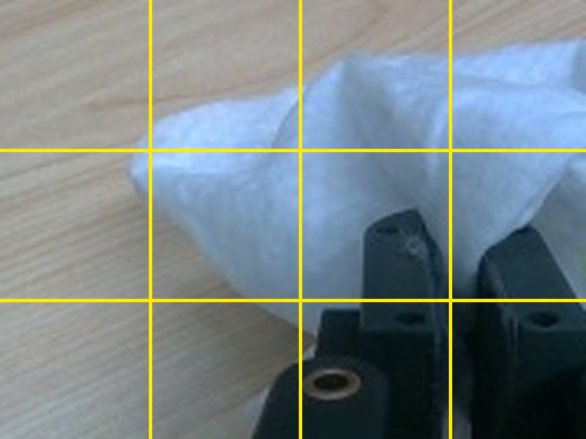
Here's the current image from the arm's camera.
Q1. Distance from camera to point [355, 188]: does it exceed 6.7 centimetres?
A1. yes

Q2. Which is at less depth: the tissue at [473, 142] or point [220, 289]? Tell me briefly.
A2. The tissue at [473, 142] sits closer.

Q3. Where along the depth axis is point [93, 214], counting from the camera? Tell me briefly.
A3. Point [93, 214] sits about 19.2 centimetres away.

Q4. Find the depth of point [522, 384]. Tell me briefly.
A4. Maybe 7.3 centimetres.

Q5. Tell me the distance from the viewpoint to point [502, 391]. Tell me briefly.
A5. 7.5 centimetres or so.

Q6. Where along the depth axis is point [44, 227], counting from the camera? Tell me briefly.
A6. About 19.0 centimetres.

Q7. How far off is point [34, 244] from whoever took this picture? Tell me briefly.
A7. About 18.7 centimetres from the camera.

